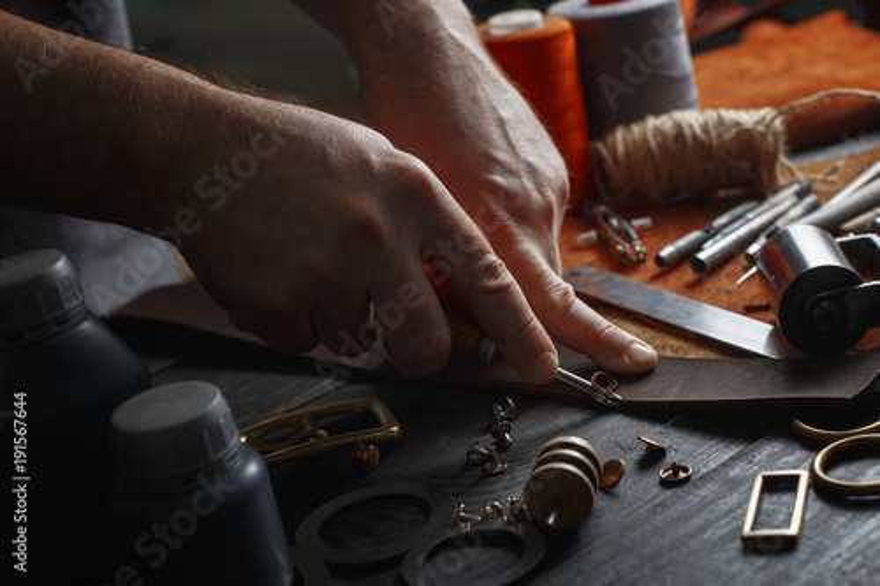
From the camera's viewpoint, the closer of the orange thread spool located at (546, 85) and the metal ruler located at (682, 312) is the metal ruler.
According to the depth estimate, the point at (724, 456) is 52 centimeters from the camera.
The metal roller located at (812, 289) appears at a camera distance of 57 centimeters.
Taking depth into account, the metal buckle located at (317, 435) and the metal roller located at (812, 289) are 20 centimeters apart.
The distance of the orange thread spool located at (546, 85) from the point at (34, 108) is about 39 centimeters.
